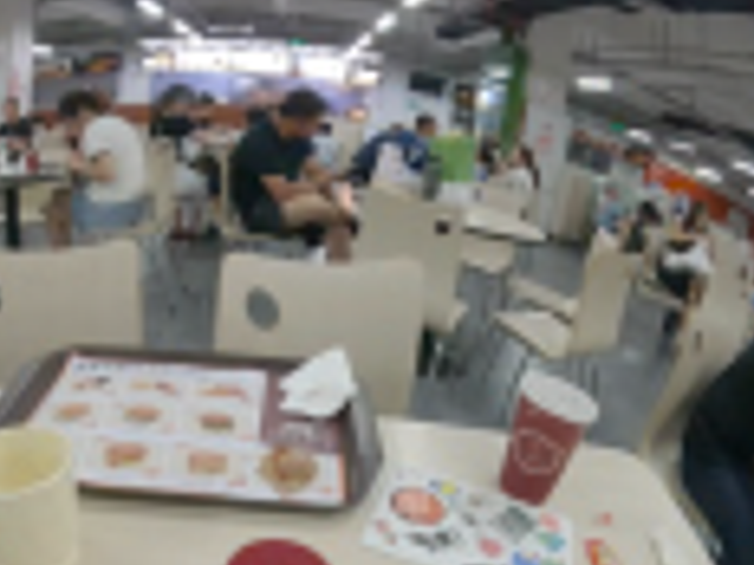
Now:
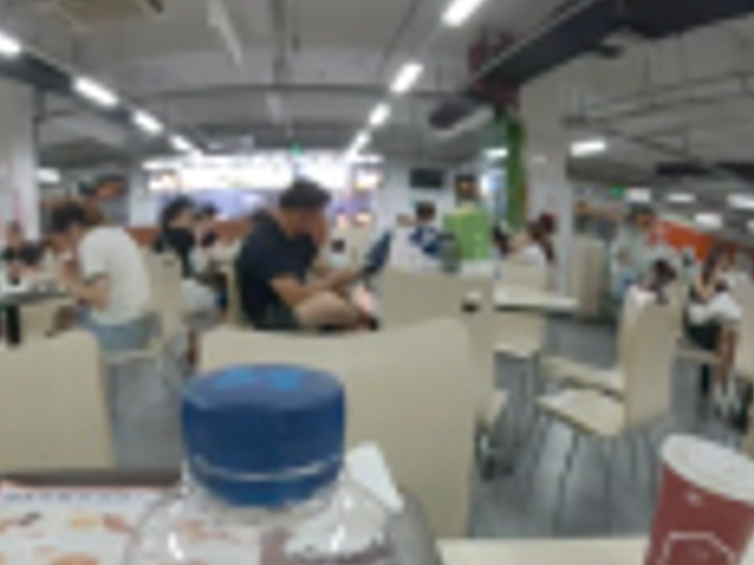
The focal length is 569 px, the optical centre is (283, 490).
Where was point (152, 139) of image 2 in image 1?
[153, 22]
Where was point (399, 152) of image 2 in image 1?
[401, 55]
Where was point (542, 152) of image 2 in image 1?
[546, 80]
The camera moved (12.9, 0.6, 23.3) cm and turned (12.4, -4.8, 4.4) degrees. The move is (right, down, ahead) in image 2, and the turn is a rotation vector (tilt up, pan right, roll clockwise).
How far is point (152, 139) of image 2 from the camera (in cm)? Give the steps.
Same point in image 1: (153, 22)
Lens distortion: too large to triangulate
Estimated depth ≈ 624.1 cm
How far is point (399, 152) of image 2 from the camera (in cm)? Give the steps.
Same point in image 1: (401, 55)
Lens distortion: too large to triangulate
Estimated depth ≈ 638.4 cm
